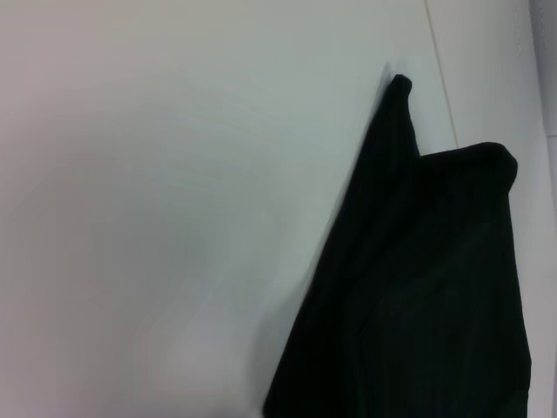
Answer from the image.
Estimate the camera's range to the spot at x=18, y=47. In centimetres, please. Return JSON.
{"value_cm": 11.5}
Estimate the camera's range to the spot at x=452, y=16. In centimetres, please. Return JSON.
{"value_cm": 44.6}
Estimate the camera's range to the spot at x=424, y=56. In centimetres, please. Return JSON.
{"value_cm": 37.8}
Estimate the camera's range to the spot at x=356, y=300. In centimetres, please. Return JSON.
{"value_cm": 24.0}
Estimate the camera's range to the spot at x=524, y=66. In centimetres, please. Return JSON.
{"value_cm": 79.3}
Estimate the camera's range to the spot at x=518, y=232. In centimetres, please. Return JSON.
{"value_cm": 70.6}
